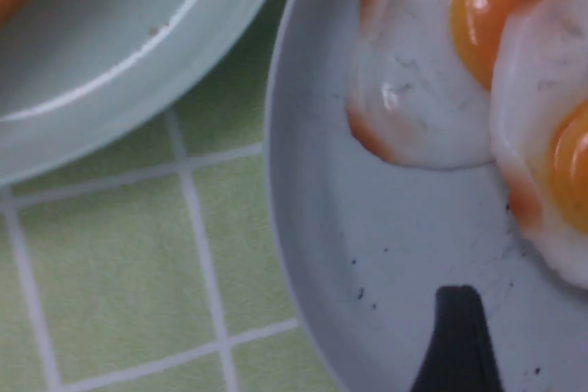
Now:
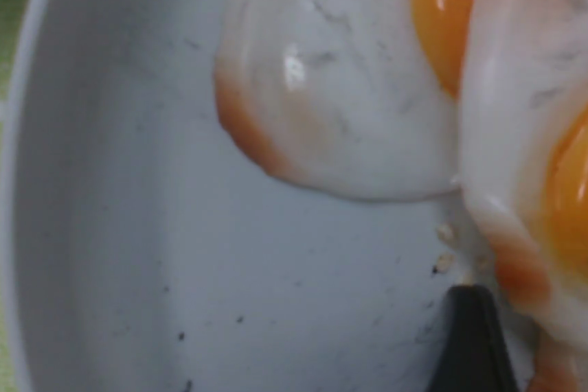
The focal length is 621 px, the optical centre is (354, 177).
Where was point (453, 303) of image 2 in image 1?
on the gripper
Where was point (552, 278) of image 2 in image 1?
[548, 205]
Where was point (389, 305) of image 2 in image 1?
[454, 242]
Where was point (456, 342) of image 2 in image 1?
on the gripper
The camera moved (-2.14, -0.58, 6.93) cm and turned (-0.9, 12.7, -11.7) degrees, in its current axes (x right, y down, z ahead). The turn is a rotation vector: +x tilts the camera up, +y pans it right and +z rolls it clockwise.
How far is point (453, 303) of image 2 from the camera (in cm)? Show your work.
Same point in image 1: it moves with the camera, so can't triangulate
Estimated depth ~ 10.8 cm
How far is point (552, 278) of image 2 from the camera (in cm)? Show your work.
Same point in image 1: (548, 205)
Lens distortion: small
Without the rotation = (548, 205) rotated by (0.9, -12.7, 11.7) degrees = (397, 218)
Shift in x = 397 - 552 = -155 px
Pixels from centre = 397 - 354 = 43 px
Depth = (focal length * move right - pixels from centre * move ahead) / shift = (621 * (-2.14) - 43 * 6.93) / (-155) = (-1328.94 - 297.99) / (-155) = -1626.93 / (-155) = 10.5 cm
